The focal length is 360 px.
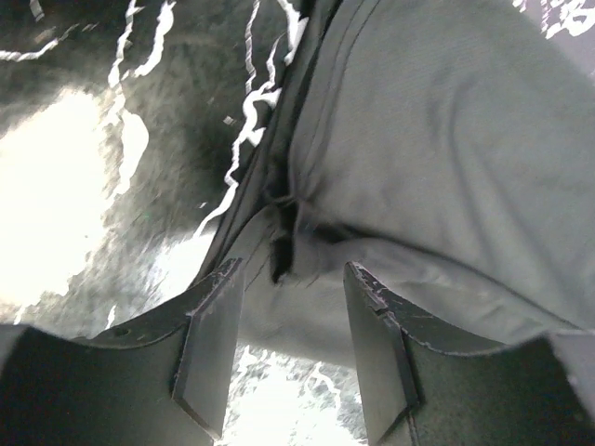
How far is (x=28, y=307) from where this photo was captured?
15.7 centimetres

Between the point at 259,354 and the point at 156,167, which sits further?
the point at 259,354

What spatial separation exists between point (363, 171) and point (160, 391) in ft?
0.457

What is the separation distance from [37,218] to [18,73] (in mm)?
54

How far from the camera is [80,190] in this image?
0.146 meters

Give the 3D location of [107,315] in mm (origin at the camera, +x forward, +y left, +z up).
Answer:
(169, 90, -42)

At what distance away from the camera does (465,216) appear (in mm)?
207

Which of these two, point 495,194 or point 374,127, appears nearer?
point 374,127

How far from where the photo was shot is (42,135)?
0.135 meters

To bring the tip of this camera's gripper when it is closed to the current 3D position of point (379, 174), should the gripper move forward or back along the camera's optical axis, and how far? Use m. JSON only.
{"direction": "forward", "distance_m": 0.032}

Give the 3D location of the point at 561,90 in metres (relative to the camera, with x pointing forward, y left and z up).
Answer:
(0.193, -0.141, 0.073)

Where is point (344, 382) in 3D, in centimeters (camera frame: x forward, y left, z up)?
(23.3, -2.9, -10.1)

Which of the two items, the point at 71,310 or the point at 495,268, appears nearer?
the point at 71,310

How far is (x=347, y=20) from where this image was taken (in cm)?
15.0

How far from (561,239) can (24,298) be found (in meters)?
0.305

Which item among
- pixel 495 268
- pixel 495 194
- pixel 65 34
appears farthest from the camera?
pixel 495 268

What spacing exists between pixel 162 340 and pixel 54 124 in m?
0.110

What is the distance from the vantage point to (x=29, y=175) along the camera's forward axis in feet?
0.453

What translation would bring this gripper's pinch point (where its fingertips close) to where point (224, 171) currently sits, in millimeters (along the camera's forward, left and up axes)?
(10, 31, 43)

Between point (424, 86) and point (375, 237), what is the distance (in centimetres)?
7.8

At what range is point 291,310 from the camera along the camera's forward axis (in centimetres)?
19.8

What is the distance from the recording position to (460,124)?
0.602ft

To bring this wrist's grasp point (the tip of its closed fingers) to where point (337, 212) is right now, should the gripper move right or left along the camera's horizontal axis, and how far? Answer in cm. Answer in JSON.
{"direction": "right", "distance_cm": 2.1}

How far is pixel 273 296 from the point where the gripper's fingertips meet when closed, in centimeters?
4.7

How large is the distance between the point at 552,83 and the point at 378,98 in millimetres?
102

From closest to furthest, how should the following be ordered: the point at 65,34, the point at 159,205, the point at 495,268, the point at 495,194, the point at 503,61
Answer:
the point at 65,34
the point at 159,205
the point at 503,61
the point at 495,194
the point at 495,268

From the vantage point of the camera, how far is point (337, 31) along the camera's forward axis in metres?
0.150
